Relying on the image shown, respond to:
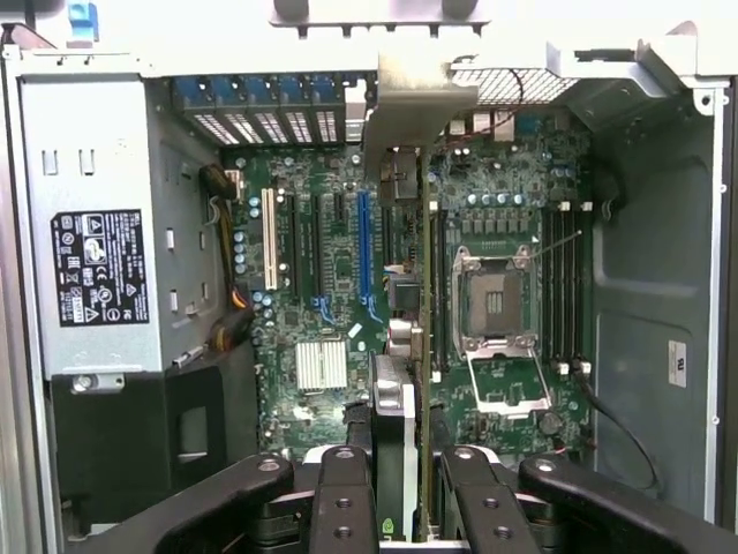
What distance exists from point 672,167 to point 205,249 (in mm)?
336

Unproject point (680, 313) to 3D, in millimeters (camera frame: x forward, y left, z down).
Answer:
(302, -211, 21)

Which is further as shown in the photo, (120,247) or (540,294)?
(540,294)

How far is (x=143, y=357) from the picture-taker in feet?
0.842

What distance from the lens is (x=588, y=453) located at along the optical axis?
422 mm

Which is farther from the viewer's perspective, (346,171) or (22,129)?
(346,171)

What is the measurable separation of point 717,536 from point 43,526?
0.322 meters

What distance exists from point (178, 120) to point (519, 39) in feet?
0.707

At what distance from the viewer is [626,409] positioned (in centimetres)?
36.8

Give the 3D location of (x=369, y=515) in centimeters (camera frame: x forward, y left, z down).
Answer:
(8.0, 0.0, 4.1)

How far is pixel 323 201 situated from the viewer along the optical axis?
397mm

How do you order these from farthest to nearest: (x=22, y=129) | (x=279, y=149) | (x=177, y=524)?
(x=279, y=149) > (x=22, y=129) > (x=177, y=524)

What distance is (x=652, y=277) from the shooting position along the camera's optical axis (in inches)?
13.17

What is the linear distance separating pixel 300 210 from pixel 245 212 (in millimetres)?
48

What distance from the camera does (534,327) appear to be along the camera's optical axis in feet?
1.348

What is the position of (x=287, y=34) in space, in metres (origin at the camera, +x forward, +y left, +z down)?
(0.405, 0.072, -0.223)

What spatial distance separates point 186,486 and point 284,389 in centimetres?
14.2

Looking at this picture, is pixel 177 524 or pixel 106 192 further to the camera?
pixel 106 192

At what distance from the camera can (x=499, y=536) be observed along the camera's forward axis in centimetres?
7.7

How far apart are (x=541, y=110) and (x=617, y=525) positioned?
36.0 cm

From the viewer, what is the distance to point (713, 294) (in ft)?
0.872

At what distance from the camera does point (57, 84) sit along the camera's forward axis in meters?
0.247

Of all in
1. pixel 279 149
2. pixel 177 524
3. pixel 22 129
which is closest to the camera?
pixel 177 524
